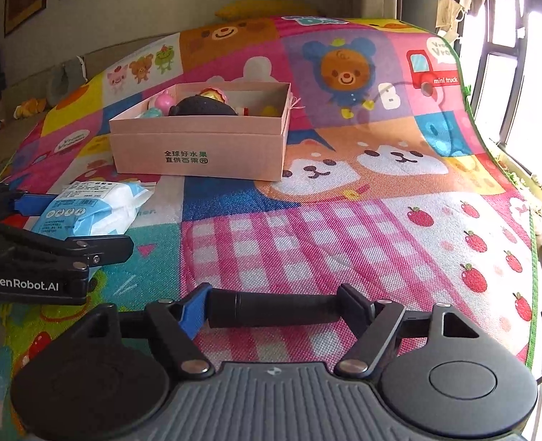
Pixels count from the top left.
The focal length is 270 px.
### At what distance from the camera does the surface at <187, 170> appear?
roughly 271 mm

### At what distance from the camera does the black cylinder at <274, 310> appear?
roughly 126 mm

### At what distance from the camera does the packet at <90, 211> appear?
roughly 158 mm

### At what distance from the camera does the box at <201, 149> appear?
roughly 254 mm

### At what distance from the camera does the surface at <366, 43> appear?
roughly 374 mm

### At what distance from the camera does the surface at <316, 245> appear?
roughly 200 mm

